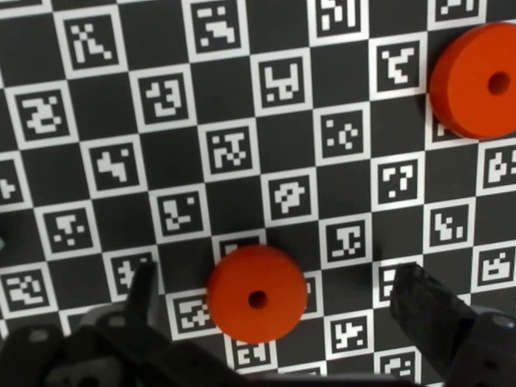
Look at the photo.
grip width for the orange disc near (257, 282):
3.6 cm.
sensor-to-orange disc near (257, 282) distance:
15.5 cm.
